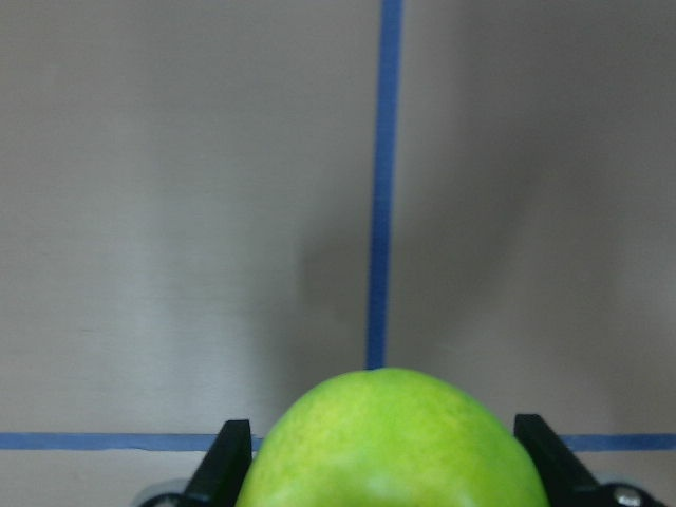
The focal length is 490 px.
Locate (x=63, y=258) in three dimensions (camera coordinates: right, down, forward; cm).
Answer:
(-13.7, 0.1, 24.1)

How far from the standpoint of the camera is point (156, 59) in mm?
224

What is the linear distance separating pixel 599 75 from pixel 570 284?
0.10m

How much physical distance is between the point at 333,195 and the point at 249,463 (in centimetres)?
12.9

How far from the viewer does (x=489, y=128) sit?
0.23m

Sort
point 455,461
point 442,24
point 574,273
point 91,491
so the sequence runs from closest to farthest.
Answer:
point 455,461, point 442,24, point 574,273, point 91,491

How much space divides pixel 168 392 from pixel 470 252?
171mm

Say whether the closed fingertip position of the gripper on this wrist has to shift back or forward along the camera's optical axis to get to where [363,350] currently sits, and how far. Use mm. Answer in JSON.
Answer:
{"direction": "forward", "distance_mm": 91}

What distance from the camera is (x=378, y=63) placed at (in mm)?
226

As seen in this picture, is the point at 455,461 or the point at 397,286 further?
the point at 397,286

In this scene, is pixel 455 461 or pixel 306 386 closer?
pixel 455 461

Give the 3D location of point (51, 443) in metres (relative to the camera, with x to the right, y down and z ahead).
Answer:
(-0.154, 0.100, 0.260)

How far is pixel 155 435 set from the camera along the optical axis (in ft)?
0.85

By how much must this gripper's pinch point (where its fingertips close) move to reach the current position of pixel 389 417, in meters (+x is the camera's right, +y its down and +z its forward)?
(0.001, -0.014, -0.029)

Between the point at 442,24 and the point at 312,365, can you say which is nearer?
the point at 442,24

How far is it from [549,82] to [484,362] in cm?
14.0

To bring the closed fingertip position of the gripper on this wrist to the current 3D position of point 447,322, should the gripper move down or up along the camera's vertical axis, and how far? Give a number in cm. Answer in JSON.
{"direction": "up", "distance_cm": 2.3}

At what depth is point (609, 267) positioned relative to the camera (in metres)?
0.24

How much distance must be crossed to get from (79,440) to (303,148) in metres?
0.19

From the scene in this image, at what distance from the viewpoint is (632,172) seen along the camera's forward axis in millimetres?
236

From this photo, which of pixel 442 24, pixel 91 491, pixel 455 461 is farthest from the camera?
pixel 91 491

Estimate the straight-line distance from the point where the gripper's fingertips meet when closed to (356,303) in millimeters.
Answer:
93

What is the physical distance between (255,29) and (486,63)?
0.352 ft

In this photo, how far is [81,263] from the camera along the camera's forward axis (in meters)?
0.24

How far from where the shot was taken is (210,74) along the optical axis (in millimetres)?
226

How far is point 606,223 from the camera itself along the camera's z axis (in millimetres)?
241

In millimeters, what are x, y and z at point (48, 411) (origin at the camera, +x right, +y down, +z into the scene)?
(-154, 82, 256)
